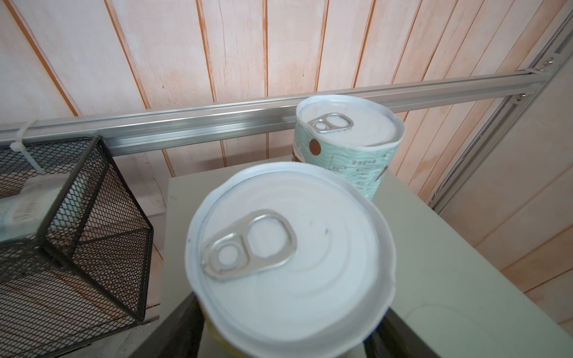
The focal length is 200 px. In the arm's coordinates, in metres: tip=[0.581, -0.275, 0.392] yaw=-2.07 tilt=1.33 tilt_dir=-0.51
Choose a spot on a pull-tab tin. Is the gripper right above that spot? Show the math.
Pull-tab tin: at (229, 239)
Spot straight below the gripper: (279, 301)
Offset right in the picture: about -0.020 m
Offset up in the picture: about 0.007 m
Picture right, in the arm's axes = (cos(yaw), sin(yaw)) = (cos(-2.07), sin(-2.07)) = (-0.479, -0.878)
Picture up, in the arm's axes = (-sin(yaw), cos(yaw)) = (0.878, -0.479)
Move = offset right * picture right + offset up * picture up = -0.020 * (-0.479, -0.878) + 0.007 * (0.878, -0.479) = (0.016, 0.014) m
Target = tip + move = (0.581, -0.275) + (0.016, 0.014) = (0.597, -0.261) m
Distance to move = sqrt(0.016^2 + 0.014^2) = 0.021 m
Lined up (within 0.02 m)? 0.021 >= 0.02, so no
